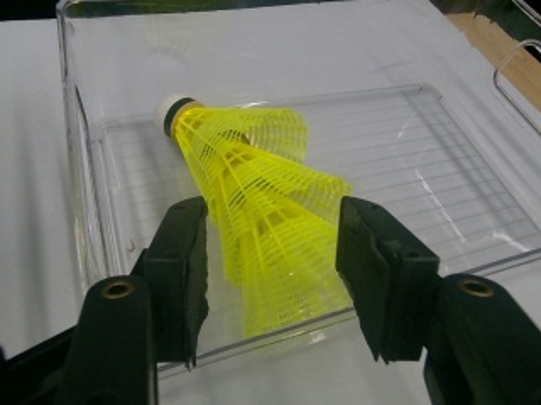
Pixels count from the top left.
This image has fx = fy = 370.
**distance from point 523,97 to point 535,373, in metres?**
0.344 metres

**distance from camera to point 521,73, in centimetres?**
34.7 centimetres

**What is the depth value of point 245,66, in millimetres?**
266 millimetres

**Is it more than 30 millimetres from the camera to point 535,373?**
yes

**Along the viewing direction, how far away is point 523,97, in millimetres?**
326 millimetres

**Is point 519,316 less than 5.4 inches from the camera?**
yes

